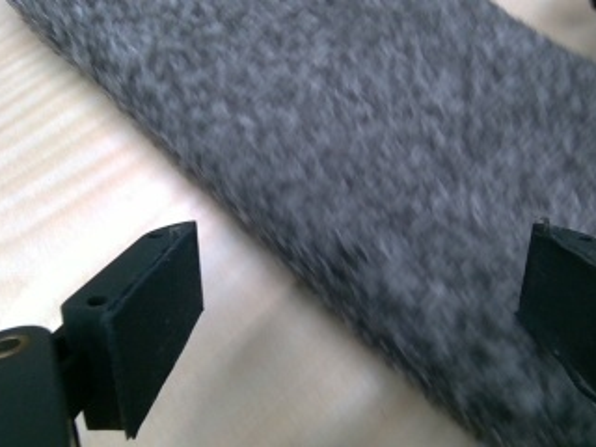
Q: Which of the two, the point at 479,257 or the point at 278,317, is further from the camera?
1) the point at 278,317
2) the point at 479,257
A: 1
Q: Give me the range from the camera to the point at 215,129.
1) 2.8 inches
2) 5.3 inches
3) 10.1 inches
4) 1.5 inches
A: 2
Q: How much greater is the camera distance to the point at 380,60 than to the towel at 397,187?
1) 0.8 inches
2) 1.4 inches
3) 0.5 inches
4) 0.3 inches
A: 2
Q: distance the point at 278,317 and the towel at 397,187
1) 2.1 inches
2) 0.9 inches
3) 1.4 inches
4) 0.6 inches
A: 1
